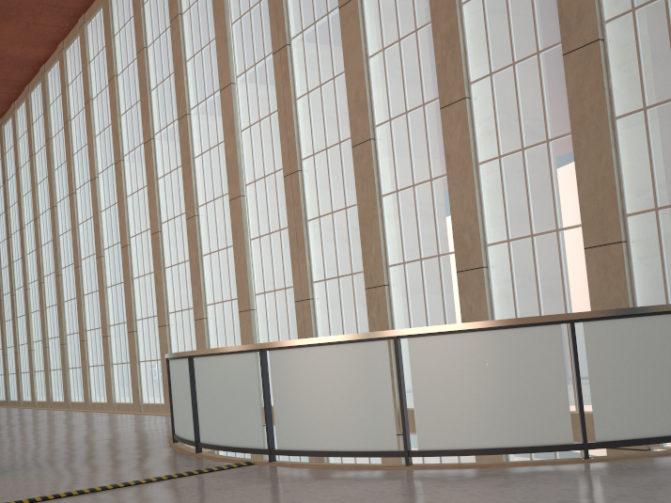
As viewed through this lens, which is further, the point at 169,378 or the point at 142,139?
the point at 142,139

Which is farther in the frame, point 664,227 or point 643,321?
point 664,227

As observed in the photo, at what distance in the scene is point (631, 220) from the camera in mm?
14237

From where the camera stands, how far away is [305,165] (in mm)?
22635

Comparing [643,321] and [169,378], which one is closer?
[643,321]

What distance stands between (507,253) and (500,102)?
9.75ft

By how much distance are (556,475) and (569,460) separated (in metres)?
0.87

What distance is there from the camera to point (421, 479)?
31.2 feet

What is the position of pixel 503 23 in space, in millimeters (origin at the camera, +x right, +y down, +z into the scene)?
(3277, -4456, 16652)

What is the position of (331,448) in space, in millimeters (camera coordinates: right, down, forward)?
(-57, 2695, 11228)

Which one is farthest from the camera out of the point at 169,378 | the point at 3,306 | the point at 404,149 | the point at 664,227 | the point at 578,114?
the point at 3,306

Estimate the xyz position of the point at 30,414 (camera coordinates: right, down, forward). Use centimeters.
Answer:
(-1231, 656, 3295)

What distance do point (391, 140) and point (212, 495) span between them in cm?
1156

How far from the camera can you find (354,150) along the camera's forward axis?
2052 cm

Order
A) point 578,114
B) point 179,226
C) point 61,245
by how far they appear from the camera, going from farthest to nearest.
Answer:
point 61,245
point 179,226
point 578,114

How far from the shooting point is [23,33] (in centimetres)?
3881

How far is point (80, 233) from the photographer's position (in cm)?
3905

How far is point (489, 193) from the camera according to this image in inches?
668

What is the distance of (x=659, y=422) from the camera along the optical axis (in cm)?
993

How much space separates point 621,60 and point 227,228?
14.9 meters

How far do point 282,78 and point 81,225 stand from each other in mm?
19128

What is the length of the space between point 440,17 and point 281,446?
1028 cm

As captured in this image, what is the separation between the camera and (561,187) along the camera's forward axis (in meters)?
15.5
